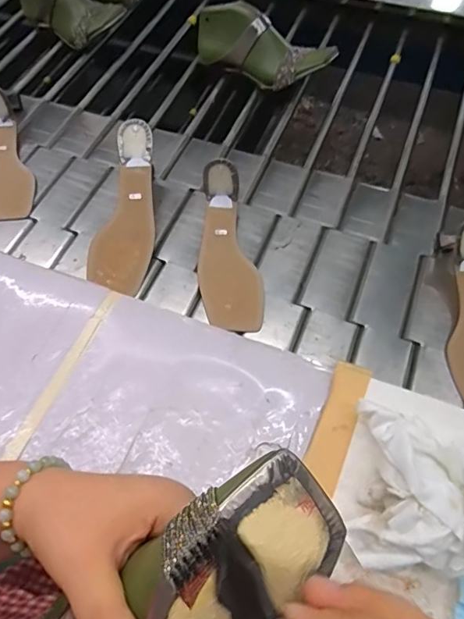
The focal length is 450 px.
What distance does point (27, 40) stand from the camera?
830mm

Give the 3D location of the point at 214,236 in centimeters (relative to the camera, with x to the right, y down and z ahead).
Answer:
(-2.3, -9.4, 58.2)

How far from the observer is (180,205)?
62.5 cm

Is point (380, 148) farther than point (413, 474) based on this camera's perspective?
Yes

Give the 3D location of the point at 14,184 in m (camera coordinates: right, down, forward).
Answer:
(-0.307, -0.176, 0.634)

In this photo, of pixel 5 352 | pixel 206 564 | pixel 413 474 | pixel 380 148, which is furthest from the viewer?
pixel 380 148

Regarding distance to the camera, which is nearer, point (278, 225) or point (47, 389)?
point (47, 389)

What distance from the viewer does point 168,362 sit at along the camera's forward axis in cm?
45.9

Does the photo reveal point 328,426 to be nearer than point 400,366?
Yes

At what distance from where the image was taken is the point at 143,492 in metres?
0.254

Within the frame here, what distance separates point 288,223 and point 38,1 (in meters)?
0.633

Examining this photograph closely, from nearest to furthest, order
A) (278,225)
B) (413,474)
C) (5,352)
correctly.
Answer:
(413,474), (5,352), (278,225)

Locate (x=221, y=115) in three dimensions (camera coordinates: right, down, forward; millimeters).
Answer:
(-24, -430, 1007)

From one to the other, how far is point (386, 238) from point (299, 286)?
0.458ft

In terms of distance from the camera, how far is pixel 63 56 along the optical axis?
810 mm

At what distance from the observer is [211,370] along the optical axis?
45.4cm

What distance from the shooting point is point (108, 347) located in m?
0.468

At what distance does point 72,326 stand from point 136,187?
0.669ft

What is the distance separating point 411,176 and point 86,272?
2.141 ft

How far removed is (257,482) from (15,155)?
2.102 feet

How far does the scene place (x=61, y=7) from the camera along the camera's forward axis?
0.776m

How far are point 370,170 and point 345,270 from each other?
0.408m

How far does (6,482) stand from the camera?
260mm
